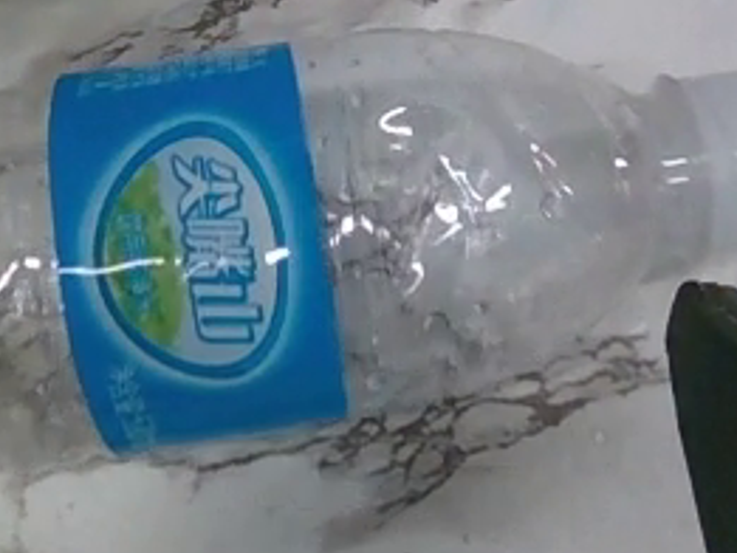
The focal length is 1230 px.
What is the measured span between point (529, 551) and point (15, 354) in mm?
105

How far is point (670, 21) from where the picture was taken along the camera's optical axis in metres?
0.244

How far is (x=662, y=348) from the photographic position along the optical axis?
238 mm

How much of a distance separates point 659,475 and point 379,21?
0.104 meters

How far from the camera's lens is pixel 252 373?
0.602 feet

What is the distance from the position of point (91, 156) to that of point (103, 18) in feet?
0.234

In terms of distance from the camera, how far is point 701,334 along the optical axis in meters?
0.138

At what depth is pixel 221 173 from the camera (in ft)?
0.593

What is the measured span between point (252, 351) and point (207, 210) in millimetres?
22

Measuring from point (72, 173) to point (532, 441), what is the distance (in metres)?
0.104

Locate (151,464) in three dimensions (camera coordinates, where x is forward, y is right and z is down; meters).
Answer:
(0.236, -0.041, 0.035)

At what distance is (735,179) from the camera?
225 millimetres

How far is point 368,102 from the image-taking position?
19.1cm

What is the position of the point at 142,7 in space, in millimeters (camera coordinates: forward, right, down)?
(244, -46, -55)

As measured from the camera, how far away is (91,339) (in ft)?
0.591

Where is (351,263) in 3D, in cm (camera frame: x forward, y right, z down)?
(18.9, -0.3, -0.2)

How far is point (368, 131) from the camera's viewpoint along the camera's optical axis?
0.620 feet

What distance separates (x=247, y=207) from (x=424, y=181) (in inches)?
1.15
